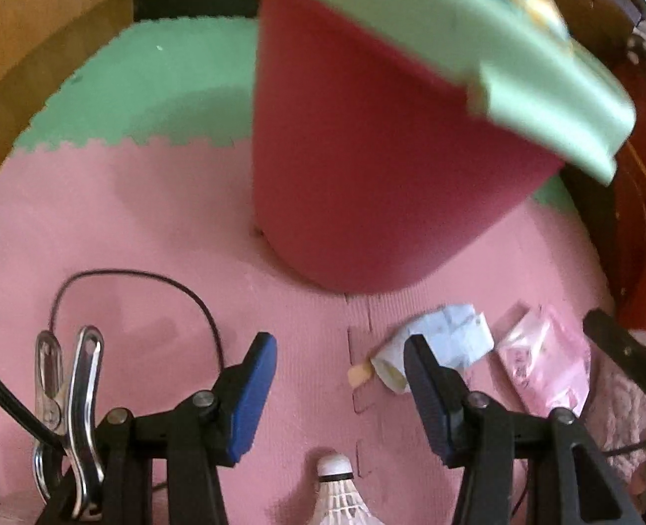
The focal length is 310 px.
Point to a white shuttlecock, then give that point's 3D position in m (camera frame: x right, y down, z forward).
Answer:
[338,513], at (0.008, 0.175, 0.158)

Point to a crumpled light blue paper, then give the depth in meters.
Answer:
[455, 334], 0.260 meters

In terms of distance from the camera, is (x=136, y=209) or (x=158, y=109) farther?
(x=158, y=109)

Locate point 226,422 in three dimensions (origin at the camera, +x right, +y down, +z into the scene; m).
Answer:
(-0.026, 0.043, 0.071)

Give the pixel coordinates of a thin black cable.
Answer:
(154, 276)

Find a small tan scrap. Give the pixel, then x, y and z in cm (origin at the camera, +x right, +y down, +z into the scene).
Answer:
(361, 374), at (3.2, 9.5, 24.4)

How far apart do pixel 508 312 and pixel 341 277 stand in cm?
22.6

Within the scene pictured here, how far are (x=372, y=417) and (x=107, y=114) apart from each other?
51.4cm

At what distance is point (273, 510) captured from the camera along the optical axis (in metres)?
0.173

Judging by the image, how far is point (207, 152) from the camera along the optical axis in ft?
1.072

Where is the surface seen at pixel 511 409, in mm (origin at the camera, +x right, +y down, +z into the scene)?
(199, 158, 250)

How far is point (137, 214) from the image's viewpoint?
10.54 inches

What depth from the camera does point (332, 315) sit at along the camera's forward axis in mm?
264

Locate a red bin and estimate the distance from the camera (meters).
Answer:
(376, 161), 0.122 meters

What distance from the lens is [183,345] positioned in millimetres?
223

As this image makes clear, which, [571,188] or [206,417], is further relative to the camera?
[571,188]

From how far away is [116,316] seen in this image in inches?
8.57

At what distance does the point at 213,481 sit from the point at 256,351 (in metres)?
0.057

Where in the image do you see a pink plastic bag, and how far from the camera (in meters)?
[544, 360], 0.240 meters

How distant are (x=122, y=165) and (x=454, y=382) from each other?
1.256 ft

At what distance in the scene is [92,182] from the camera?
0.272 meters

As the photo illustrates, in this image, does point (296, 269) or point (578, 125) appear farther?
point (296, 269)

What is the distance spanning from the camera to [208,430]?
6.7 centimetres
